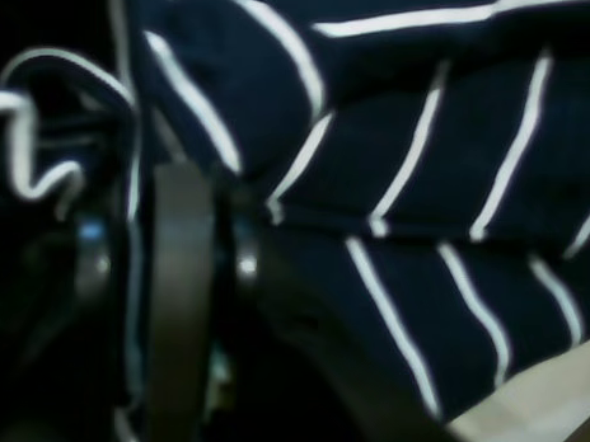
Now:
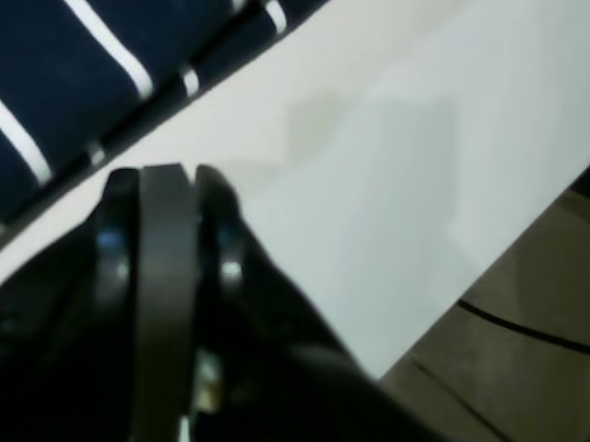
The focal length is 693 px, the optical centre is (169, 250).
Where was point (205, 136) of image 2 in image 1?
hidden
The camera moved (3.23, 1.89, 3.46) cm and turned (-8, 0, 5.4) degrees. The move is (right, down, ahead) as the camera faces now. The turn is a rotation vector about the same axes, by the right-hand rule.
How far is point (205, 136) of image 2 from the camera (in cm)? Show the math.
Same point in image 1: hidden, so can't triangulate
Depth by eye ≈ 16.2 cm
